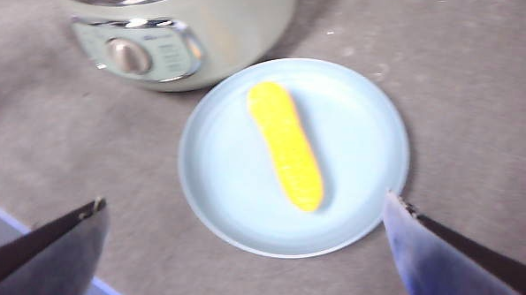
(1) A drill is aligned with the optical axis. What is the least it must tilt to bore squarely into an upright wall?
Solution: 59 deg
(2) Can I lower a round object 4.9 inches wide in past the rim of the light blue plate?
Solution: yes
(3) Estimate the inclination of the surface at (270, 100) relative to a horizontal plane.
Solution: 3 deg
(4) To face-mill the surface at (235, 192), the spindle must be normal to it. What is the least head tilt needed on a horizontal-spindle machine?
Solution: 88 deg
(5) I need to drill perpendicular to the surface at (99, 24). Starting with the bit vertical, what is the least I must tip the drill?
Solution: 73 deg
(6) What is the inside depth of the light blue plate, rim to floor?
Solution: 0.7 inches
